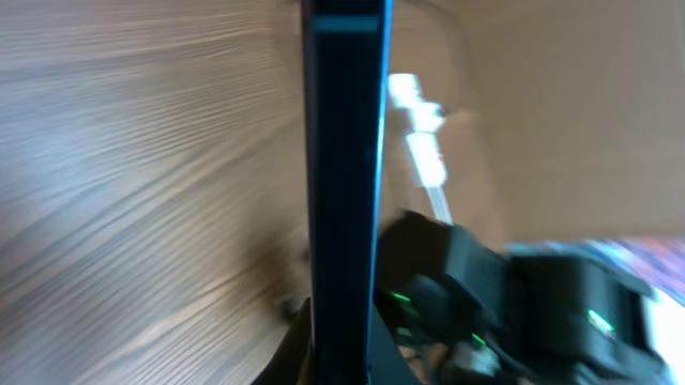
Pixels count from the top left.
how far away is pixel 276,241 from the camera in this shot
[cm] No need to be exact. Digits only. 39
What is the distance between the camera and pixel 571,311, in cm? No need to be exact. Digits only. 21
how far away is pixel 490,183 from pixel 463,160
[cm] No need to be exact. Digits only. 17
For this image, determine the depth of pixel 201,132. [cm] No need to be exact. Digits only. 34
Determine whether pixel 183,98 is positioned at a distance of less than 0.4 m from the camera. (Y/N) Y.
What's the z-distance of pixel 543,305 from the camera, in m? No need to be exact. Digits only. 0.22
